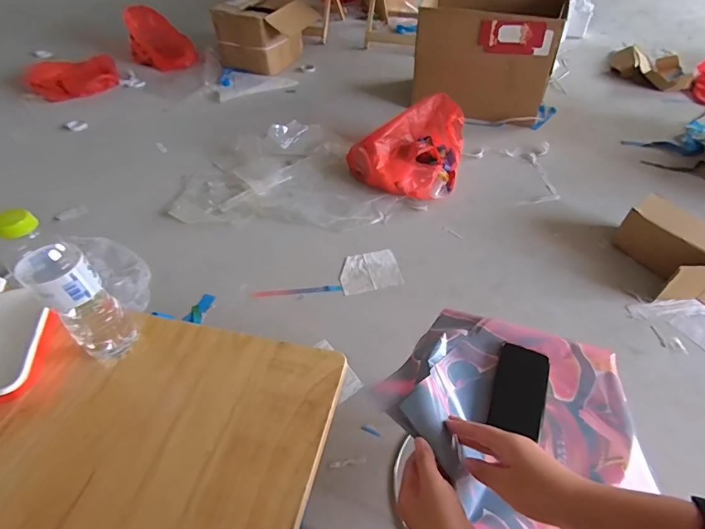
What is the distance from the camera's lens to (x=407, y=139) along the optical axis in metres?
1.556

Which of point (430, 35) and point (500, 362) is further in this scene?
point (430, 35)

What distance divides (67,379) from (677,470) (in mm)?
1277

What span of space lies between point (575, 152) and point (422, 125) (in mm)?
696

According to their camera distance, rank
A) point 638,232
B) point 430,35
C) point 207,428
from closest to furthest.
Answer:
point 207,428
point 638,232
point 430,35

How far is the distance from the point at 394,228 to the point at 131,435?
1.088m

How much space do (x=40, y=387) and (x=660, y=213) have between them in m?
1.503

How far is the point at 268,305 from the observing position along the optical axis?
121.5 centimetres

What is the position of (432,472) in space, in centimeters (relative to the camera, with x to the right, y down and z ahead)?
(8.8, 22.5, 42.5)

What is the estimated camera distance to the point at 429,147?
1.467m

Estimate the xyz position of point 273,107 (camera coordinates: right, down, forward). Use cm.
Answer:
(-39.5, -79.8, 205.0)

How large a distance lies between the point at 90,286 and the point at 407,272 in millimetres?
969

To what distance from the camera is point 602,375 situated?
58.8cm

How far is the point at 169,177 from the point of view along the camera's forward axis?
1.649 meters

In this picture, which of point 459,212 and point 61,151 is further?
point 61,151

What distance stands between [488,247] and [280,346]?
3.281 ft

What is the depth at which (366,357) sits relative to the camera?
3.555 ft

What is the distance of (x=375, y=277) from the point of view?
1.293 metres

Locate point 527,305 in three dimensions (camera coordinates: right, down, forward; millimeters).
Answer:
(550, 127, 1212)

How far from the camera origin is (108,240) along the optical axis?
1380mm

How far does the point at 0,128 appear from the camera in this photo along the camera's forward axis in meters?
1.937

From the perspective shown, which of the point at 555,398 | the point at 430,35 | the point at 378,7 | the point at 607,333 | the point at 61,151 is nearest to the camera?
the point at 555,398

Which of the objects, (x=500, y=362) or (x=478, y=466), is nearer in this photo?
(x=478, y=466)
